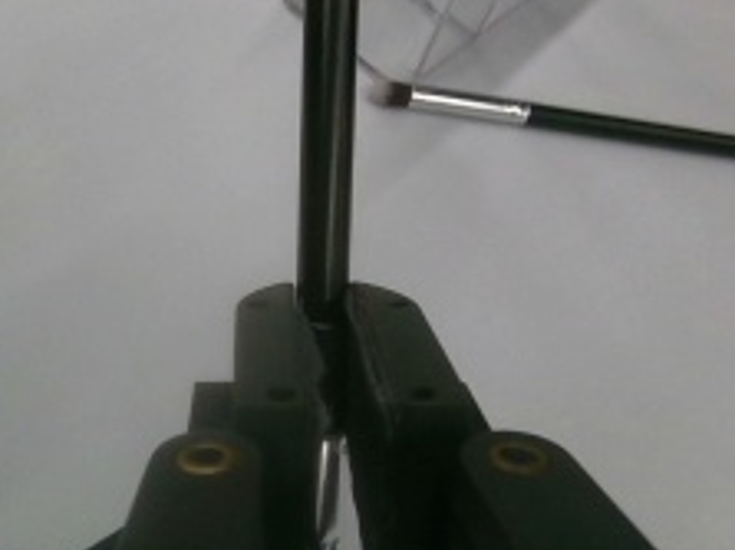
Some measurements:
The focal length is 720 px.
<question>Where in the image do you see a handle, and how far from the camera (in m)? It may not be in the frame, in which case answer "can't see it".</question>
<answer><331, 103>, 0.082m</answer>
